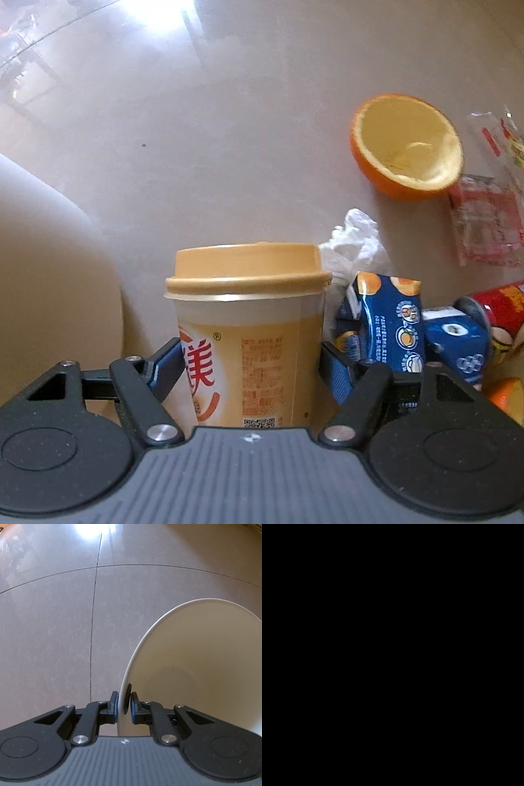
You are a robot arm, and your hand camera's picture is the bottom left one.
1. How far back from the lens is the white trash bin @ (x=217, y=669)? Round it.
It's about 21 centimeters away.
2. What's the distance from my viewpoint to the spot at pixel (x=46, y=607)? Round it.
I'd estimate 41 centimeters.
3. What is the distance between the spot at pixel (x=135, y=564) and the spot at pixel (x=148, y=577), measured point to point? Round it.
Approximately 7 centimeters.
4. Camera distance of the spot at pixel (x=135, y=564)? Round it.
Roughly 45 centimeters.
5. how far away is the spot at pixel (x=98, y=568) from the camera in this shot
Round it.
The spot at pixel (x=98, y=568) sits about 44 centimeters away.
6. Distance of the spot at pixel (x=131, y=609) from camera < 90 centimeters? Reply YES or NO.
YES
